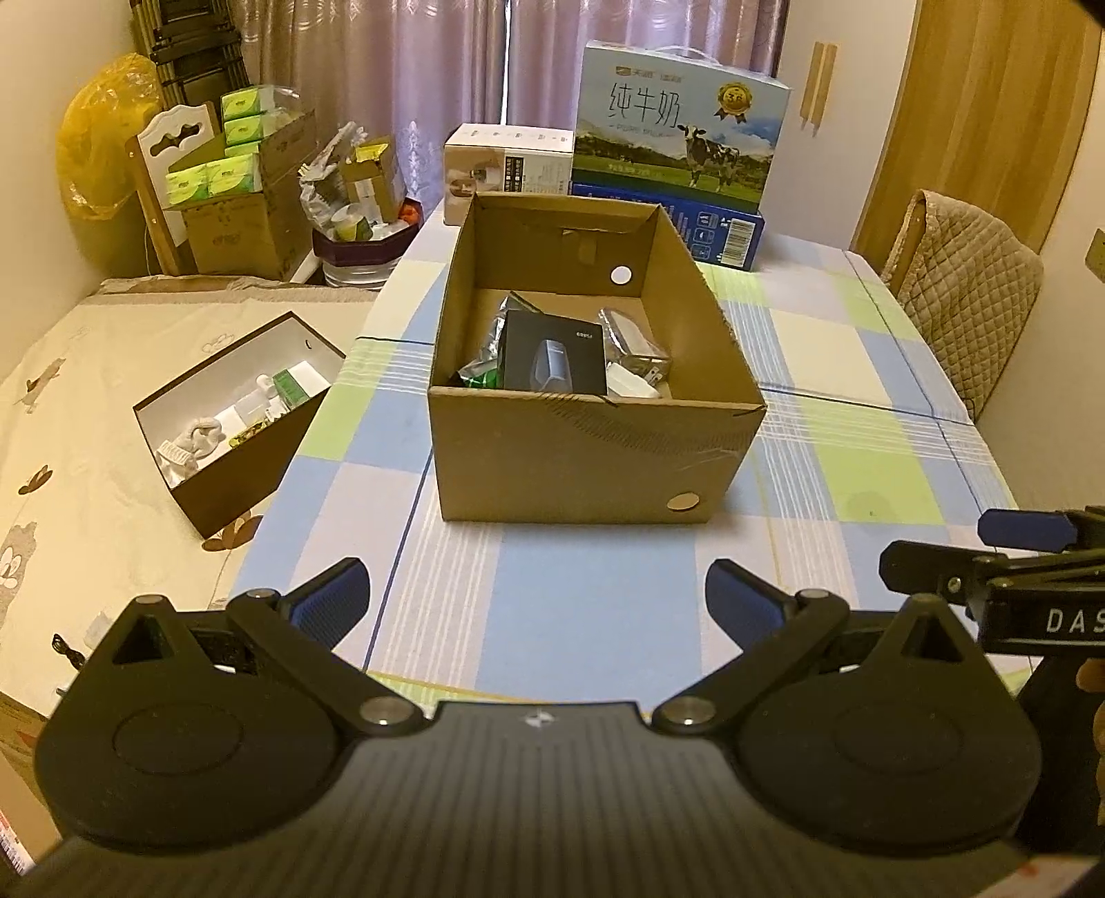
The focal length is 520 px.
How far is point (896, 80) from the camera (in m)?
0.576
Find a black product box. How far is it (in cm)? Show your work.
Pixel: (546, 354)
Edges: (498, 348), (604, 360)
Size in pixels = sqrt((604 - 498)^2 + (360 - 348)^2) = 107 px
Real size ≈ 8.0 cm
Depth = focal length * real size / size in pixels = 520 * 8.0 / 107 = 38.9 cm
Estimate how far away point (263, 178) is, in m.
0.956
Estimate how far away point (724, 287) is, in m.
0.657
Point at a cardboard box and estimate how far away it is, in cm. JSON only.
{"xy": [512, 453], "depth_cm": 32.4}
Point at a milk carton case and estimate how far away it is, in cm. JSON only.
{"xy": [692, 129], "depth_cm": 56.4}
